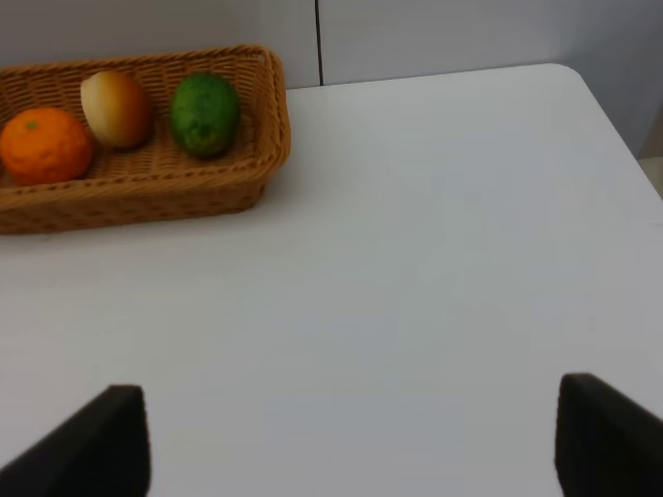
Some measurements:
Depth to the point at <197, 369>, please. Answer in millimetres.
408
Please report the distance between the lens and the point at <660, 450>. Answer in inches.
3.4
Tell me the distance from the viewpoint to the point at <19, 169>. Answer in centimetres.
48.3
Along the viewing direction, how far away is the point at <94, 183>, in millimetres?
448
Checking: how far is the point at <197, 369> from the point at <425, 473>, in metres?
0.158
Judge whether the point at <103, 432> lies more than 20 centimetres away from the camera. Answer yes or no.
no
